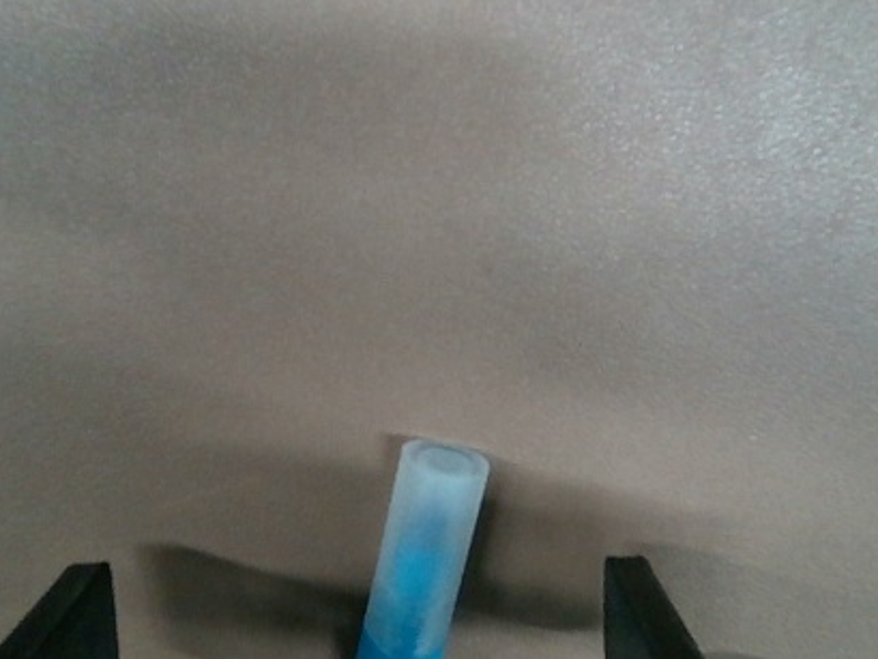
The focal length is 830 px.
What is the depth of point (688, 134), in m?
0.135
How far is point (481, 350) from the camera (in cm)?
14.4
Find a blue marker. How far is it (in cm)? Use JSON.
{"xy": [441, 481], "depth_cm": 14.3}
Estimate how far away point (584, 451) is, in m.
0.147
